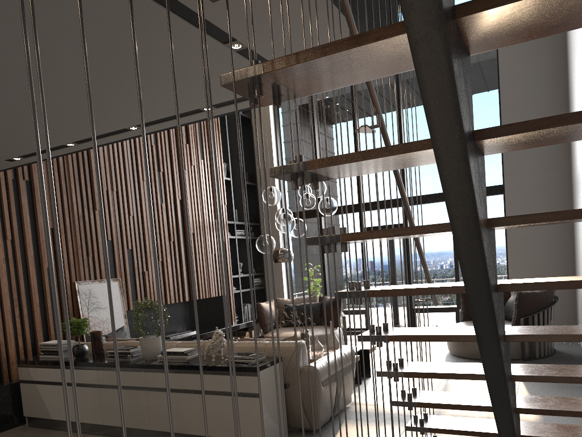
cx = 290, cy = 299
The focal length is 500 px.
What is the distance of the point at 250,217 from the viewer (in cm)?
1044

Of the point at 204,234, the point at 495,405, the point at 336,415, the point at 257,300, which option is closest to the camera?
the point at 495,405

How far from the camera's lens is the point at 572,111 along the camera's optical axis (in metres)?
6.74

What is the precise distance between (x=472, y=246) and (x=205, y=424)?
2.92 feet

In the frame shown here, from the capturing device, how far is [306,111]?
9.97 m

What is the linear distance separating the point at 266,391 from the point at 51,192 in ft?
10.4

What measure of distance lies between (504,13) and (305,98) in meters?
9.50

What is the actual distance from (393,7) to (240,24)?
120 cm

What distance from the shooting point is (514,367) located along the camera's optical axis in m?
2.37

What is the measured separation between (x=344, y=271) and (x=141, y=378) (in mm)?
6208

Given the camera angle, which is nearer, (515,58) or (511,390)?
(511,390)

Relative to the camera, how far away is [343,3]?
1.91m

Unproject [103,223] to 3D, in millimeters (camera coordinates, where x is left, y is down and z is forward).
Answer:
(333, -136, 886)

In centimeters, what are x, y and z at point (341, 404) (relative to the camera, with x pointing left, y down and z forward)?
(-48, 98, 465)

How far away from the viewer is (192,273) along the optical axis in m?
1.10

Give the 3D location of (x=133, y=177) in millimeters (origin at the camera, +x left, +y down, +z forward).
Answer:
(2215, -1714, 7012)

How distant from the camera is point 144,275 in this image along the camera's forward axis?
7.11 m

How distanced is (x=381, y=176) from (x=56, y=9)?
25.6 ft

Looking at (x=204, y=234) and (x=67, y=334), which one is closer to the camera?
(x=67, y=334)

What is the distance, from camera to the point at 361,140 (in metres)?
9.52

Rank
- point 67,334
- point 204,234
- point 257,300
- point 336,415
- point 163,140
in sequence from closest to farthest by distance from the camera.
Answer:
1. point 67,334
2. point 336,415
3. point 163,140
4. point 204,234
5. point 257,300

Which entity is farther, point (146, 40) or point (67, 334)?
point (146, 40)

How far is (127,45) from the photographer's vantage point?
257cm
